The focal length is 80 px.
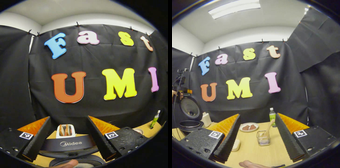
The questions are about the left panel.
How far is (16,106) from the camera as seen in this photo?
415mm

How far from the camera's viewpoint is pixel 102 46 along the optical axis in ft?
1.92

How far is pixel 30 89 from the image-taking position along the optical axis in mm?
576

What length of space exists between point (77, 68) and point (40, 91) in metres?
0.41

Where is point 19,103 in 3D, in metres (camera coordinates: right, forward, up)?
(-0.559, 0.453, -0.198)

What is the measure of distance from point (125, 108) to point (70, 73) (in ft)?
1.96

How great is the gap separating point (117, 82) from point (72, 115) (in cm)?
48.6

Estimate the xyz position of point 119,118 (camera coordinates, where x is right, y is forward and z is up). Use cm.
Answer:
(34.9, 56.3, -35.4)

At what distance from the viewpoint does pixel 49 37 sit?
2.062ft

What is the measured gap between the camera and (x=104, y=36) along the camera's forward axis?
1.906 ft

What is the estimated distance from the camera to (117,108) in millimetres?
567

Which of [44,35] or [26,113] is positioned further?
[44,35]

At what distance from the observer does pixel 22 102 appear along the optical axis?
480 mm

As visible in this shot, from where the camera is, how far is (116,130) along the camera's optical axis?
0.07 m

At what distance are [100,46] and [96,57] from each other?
137 mm

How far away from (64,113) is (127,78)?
64.2 centimetres

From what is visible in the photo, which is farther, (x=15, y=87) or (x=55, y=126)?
(x=55, y=126)

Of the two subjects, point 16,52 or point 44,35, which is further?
point 44,35

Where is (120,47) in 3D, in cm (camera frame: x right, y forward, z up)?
(37.1, 56.5, 38.8)

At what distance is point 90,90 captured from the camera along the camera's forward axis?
57.8 centimetres

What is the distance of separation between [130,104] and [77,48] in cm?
74.7
